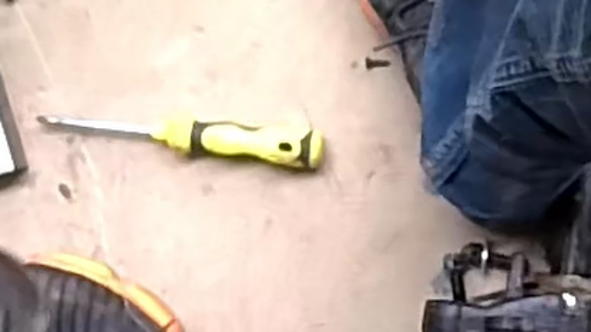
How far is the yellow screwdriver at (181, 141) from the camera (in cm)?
63.5
